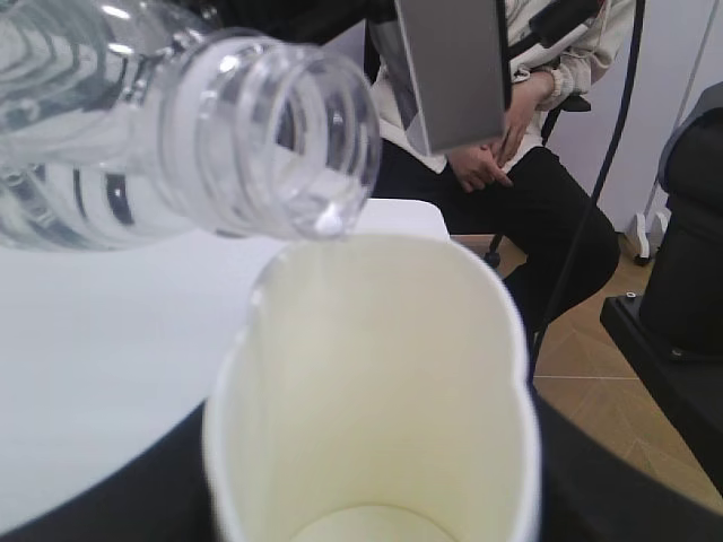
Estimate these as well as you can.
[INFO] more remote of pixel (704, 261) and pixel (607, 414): Pixel (607, 414).
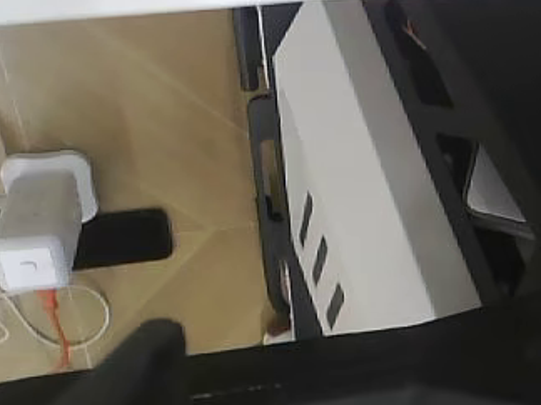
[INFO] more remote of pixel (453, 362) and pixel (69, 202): Pixel (69, 202).
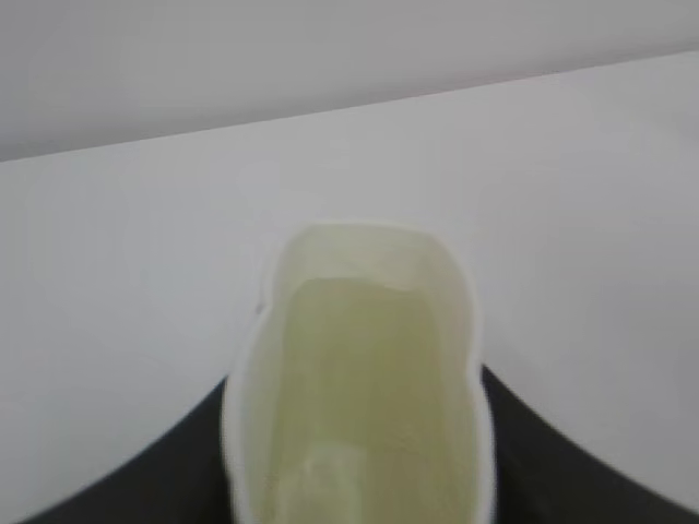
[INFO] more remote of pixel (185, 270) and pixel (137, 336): Pixel (185, 270).
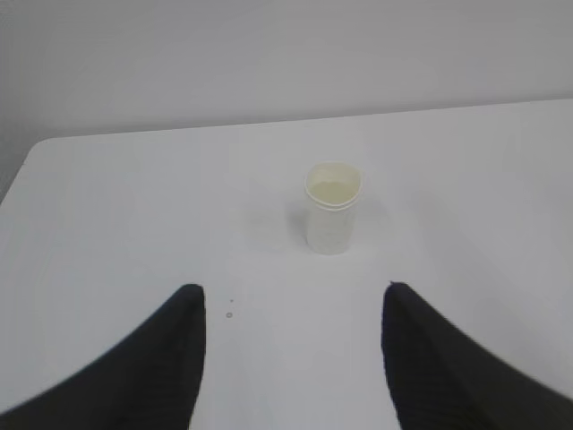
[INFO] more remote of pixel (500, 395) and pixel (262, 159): Pixel (262, 159).
